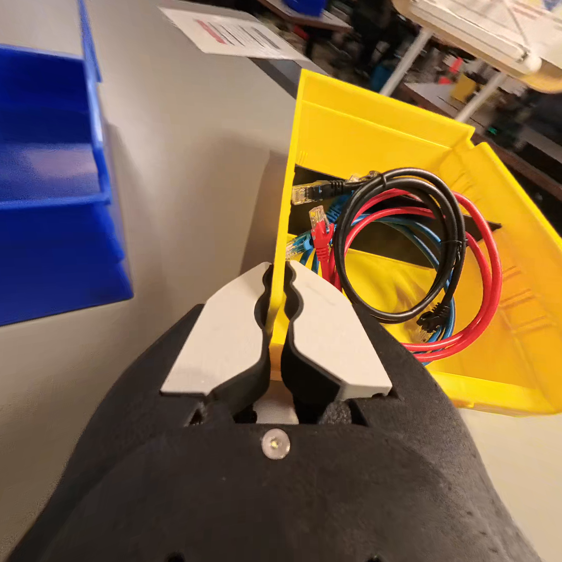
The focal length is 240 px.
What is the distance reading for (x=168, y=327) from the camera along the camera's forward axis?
0.583 ft

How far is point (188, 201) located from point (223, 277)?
100mm

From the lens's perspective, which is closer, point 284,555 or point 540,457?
point 284,555

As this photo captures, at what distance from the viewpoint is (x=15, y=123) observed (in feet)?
0.790

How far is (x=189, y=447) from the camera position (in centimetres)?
4.9

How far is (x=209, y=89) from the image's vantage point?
38.9 centimetres

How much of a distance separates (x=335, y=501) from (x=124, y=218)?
255 mm

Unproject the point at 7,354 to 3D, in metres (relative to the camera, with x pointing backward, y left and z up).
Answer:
(-0.146, 0.169, -0.045)

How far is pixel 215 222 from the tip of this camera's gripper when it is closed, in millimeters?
131

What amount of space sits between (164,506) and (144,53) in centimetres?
59.5

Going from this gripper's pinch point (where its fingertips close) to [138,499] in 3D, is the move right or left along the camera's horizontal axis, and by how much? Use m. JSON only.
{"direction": "left", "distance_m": 0.025}

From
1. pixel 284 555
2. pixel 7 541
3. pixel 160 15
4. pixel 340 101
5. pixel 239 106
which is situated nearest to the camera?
pixel 284 555

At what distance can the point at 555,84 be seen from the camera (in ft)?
0.948

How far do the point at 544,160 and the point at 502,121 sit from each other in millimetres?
279

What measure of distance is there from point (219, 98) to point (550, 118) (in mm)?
1953

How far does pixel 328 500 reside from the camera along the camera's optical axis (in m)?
0.042

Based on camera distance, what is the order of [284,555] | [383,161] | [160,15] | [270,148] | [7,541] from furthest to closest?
[160,15]
[270,148]
[383,161]
[7,541]
[284,555]

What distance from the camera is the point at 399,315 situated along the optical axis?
17.0 cm

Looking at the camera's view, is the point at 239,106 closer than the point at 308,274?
No

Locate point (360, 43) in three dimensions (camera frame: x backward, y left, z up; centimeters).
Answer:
(-340.4, -114.3, 342.9)

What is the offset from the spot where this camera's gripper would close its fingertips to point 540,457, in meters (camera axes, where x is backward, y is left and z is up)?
(-0.050, -0.215, -0.154)

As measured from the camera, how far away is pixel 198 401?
2.44 inches

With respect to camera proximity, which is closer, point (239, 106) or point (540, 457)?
point (540, 457)

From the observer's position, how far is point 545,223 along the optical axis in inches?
7.39

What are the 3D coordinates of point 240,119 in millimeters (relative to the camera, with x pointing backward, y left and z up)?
(-363, 63, 249)

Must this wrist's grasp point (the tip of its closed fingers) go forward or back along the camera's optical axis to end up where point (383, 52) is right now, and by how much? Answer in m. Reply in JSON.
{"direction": "forward", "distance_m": 3.114}

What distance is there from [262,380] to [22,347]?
6.88 inches
